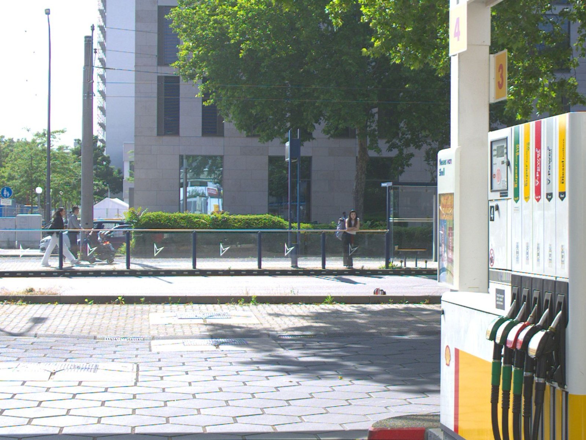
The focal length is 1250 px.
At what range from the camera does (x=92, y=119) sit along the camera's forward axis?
40.5 meters

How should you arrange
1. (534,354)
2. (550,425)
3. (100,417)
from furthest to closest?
(100,417)
(550,425)
(534,354)

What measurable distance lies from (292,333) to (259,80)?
140 ft

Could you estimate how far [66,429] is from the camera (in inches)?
353

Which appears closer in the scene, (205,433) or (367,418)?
(205,433)

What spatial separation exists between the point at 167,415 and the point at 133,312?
31.4 ft

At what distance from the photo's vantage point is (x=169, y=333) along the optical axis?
16783 millimetres

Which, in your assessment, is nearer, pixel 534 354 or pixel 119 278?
pixel 534 354

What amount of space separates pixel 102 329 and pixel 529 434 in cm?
1162

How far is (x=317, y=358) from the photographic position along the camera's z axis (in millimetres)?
14028

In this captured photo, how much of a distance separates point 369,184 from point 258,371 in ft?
155

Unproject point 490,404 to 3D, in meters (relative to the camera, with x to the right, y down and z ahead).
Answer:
(1.06, 0.99, 6.73)

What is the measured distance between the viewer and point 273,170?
7104cm

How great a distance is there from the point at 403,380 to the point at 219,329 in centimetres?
568

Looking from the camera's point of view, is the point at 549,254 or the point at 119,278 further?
the point at 119,278

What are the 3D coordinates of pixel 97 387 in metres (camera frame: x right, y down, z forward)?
(-1.75, 1.49, 11.25)

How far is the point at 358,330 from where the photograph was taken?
1704 cm

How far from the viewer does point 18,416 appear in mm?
9511

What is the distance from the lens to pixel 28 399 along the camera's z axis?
1046cm

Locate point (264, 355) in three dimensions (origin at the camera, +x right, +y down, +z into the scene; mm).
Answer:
(-318, 1523, 14191)

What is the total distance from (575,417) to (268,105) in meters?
56.2

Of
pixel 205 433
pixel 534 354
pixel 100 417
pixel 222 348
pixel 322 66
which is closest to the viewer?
pixel 534 354

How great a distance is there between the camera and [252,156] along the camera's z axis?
2792 inches
